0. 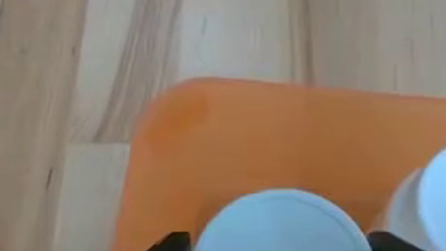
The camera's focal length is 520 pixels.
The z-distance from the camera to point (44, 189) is 0.207 m.
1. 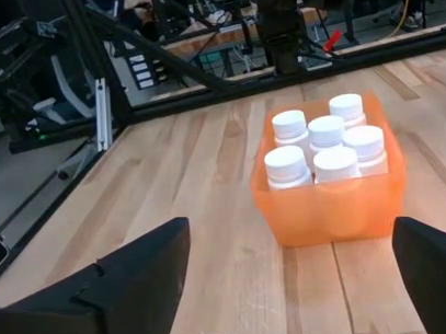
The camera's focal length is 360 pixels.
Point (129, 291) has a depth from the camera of 0.071 m.
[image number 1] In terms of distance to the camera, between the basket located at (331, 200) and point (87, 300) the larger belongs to the basket located at (331, 200).
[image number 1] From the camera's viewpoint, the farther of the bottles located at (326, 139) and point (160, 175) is point (160, 175).
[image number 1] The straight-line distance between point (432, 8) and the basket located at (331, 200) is 4.217 m.
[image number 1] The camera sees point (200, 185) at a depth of 0.465 m.
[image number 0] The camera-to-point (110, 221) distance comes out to 0.199 m.
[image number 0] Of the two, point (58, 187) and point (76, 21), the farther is point (76, 21).
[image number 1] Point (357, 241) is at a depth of 0.294 m.
